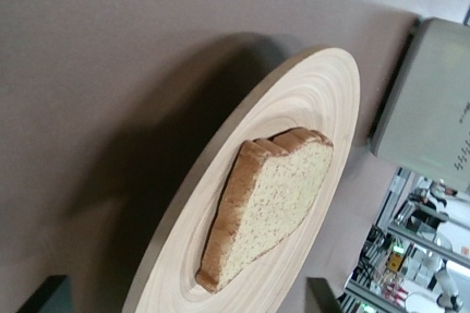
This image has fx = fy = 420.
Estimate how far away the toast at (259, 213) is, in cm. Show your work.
Real size ≈ 12.4 cm
Endpoints: (231, 280), (297, 128)
Size in the image = √((297 - 231)² + (280 - 128)²) = 166 px
Distance from the camera = focal length · real size / size in the image = 420 · 12.4 / 166 = 31.4 cm
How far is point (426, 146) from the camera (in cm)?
67.1
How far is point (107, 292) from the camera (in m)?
0.244
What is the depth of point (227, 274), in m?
0.301
